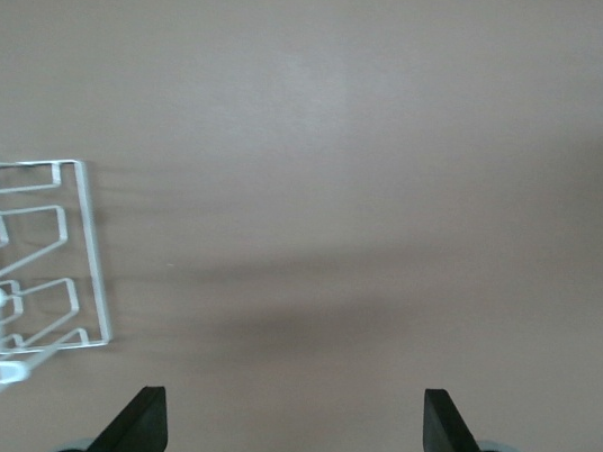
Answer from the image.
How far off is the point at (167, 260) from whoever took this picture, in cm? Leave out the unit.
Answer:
53.7
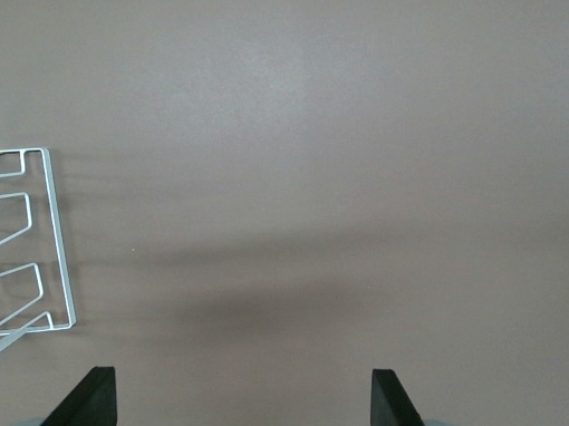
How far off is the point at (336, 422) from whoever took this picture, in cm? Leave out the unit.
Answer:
57.4
